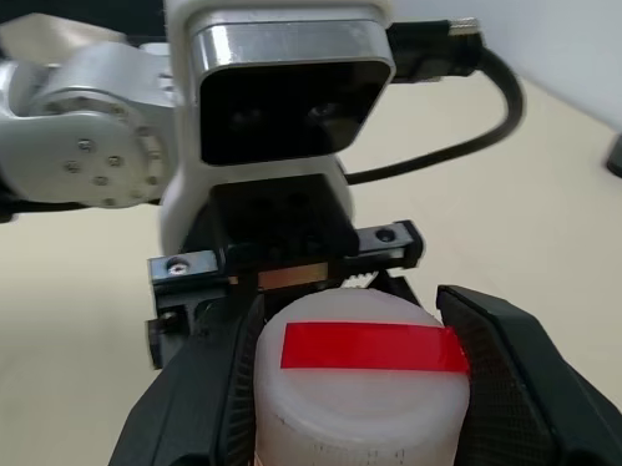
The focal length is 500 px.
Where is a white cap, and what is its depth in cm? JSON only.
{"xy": [360, 393], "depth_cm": 7.7}
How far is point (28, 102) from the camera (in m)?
0.191
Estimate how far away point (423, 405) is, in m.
0.076
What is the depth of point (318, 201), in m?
0.146
